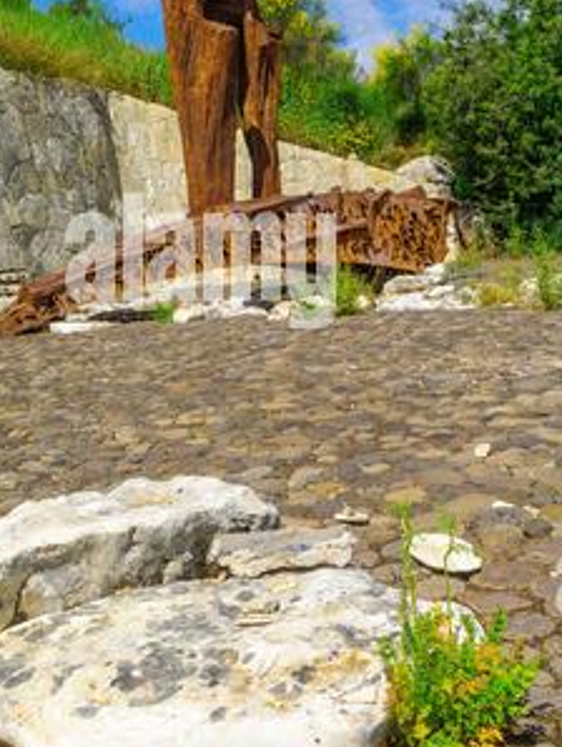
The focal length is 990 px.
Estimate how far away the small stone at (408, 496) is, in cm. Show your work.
Edge pixels: (384, 495), (427, 495)
Real size ≈ 12.7 cm
Apparent size = 427 − 384 = 43 px
Distance from the camera = focal length × real size / apparent size = 990 × 12.7 / 43 = 292.4 cm
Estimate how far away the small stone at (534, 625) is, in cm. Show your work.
Edge pixels: (507, 626), (555, 627)
Real size ≈ 10.1 cm
Apparent size = √((555 − 507)² + (627 − 626)²) = 48 px
Distance from the camera = focal length × real size / apparent size = 990 × 10.1 / 48 = 208.3 cm
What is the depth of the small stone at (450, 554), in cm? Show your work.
Edge pixels: (408, 545), (482, 562)
Real size ≈ 18.5 cm
Apparent size = √((482 − 408)² + (562 − 545)²) = 76 px
Distance from the camera = focal length × real size / apparent size = 990 × 18.5 / 76 = 241.0 cm
